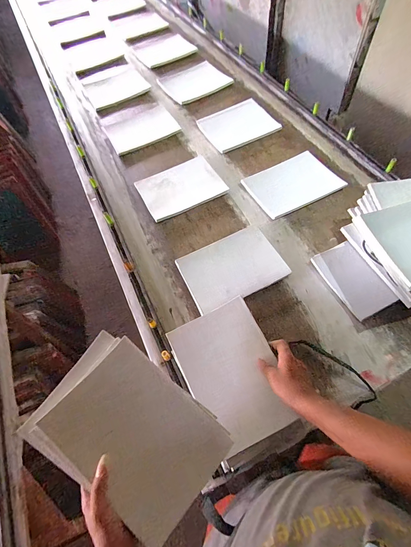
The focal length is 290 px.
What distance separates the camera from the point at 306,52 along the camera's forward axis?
136.7 cm

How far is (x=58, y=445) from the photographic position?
478mm

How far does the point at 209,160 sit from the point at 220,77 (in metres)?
0.443

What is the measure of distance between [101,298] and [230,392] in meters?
1.295

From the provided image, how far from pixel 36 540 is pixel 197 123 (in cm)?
126.0

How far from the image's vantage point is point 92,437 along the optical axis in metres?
0.491

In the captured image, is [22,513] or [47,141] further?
[47,141]

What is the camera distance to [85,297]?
1730mm

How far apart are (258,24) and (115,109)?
959 millimetres

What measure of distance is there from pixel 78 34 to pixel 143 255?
1.513 m

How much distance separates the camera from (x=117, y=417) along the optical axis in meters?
0.512

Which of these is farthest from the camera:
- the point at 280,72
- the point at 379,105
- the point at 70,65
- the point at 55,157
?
the point at 55,157

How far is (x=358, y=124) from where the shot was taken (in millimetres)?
1357

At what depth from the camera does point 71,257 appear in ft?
6.018

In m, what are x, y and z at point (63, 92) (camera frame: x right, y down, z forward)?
(-0.631, -0.806, 1.292)

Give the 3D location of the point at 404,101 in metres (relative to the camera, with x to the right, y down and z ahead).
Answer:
(0.783, -0.677, 1.143)

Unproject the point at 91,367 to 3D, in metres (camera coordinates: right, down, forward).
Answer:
(-0.210, 0.173, 0.534)

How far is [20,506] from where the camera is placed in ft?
1.927

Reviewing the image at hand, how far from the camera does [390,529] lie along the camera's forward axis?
0.309 metres

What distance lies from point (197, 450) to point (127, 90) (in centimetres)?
139.6

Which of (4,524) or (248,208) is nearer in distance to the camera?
(4,524)

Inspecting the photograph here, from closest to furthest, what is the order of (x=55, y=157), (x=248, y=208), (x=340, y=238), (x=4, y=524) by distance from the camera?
(x=4, y=524)
(x=340, y=238)
(x=248, y=208)
(x=55, y=157)

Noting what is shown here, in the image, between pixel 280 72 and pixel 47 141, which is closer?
pixel 280 72
